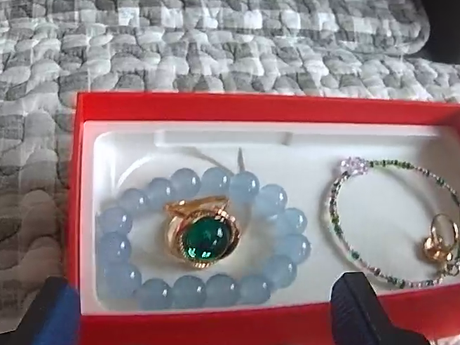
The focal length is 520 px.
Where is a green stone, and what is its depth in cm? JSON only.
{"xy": [206, 240], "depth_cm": 17.0}
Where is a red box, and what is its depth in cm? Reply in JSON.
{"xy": [136, 344], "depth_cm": 14.9}
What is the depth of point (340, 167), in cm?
21.4
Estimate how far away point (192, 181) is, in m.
0.19
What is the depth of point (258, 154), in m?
0.21
